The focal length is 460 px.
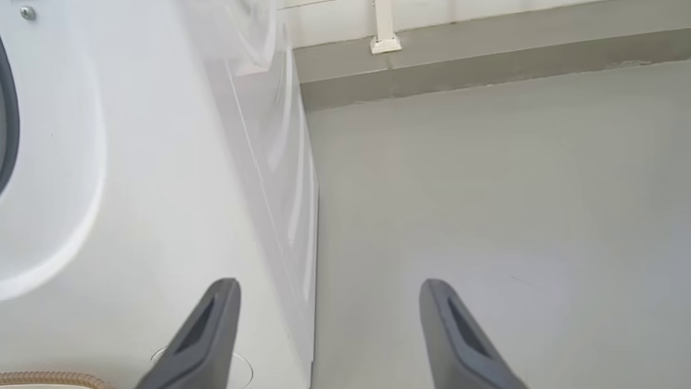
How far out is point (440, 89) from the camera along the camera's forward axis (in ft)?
3.321

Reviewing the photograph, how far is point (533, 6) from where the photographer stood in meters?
1.158

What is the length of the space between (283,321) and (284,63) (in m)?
0.304

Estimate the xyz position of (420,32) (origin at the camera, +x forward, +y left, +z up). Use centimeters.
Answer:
(115.7, -18.2, 39.4)

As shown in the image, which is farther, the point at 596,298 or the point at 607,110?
the point at 607,110

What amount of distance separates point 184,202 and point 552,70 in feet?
3.044

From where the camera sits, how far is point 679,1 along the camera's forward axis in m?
1.096

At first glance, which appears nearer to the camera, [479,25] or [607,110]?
[607,110]

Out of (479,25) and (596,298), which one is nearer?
(596,298)

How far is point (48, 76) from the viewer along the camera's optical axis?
278 millimetres

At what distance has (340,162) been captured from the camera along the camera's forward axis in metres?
0.868

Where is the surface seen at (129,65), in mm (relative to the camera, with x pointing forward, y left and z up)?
(259, 125, 74)

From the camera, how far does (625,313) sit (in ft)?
1.743

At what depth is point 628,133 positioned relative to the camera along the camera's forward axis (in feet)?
2.669

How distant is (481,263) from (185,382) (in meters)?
0.593

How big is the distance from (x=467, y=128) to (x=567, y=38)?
1.095ft

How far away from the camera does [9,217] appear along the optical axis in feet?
1.136

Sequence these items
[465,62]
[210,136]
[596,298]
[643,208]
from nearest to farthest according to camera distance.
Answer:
[210,136]
[596,298]
[643,208]
[465,62]

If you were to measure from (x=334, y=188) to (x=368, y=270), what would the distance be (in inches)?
8.01

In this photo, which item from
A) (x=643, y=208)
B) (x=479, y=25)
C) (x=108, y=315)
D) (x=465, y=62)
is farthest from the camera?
(x=479, y=25)

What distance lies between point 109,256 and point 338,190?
47.7 cm

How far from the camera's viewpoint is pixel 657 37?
3.233ft

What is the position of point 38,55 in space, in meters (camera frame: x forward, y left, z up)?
(0.270, 0.188, 0.086)
